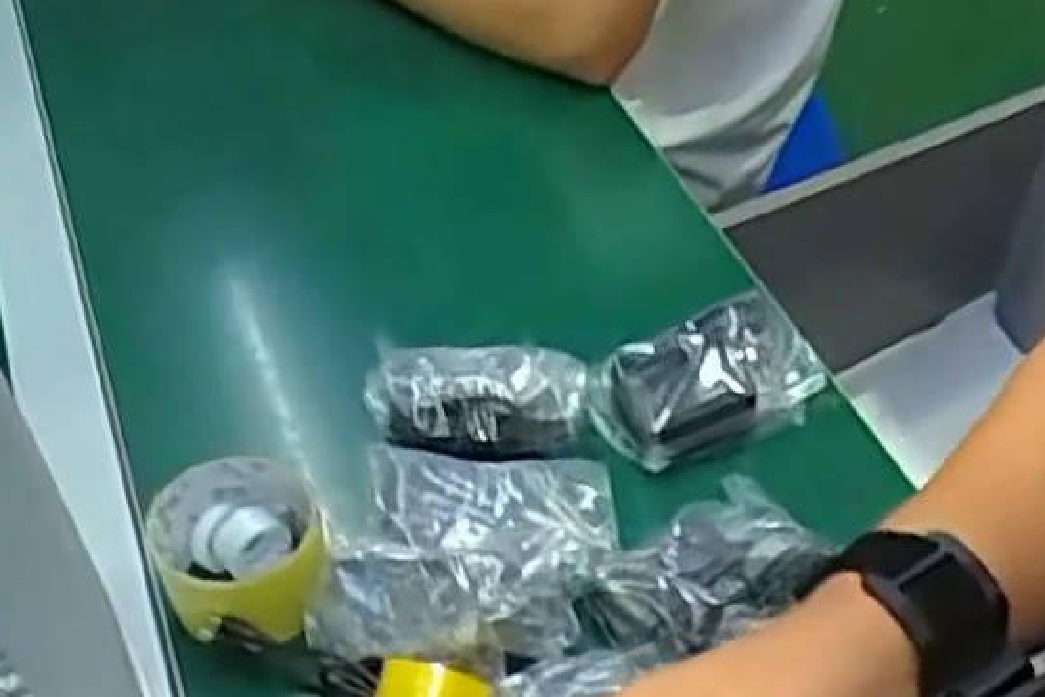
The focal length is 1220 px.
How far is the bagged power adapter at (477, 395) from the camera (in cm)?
67.9
